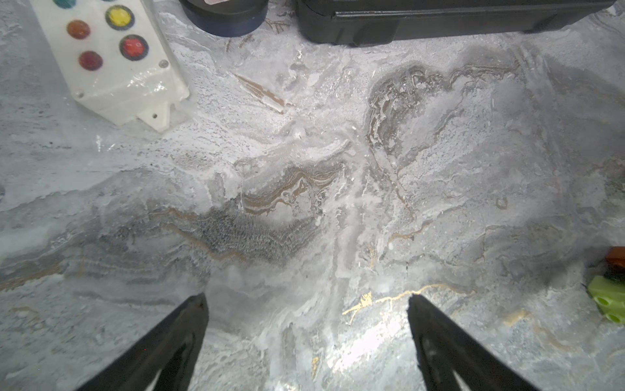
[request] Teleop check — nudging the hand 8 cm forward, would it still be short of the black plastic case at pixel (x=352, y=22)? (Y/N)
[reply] Y
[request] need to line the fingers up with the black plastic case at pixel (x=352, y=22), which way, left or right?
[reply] right
